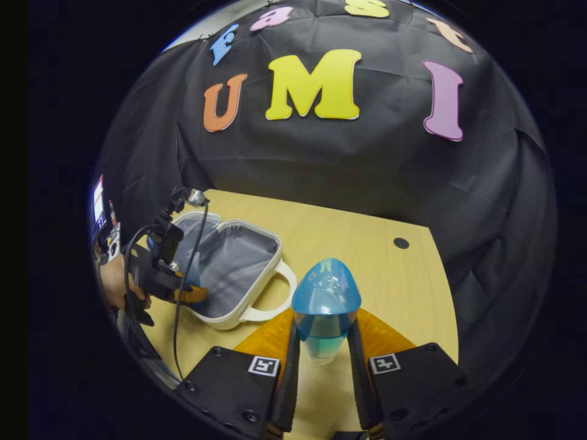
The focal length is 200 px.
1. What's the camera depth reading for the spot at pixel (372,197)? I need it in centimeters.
68.4
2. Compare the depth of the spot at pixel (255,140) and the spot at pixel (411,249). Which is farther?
spot at pixel (255,140)
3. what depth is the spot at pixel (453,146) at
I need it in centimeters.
46.2
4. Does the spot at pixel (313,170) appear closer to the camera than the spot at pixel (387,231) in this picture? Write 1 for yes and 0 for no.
0
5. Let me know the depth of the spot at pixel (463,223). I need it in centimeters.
57.6
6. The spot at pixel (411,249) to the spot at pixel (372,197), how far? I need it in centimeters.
25.5
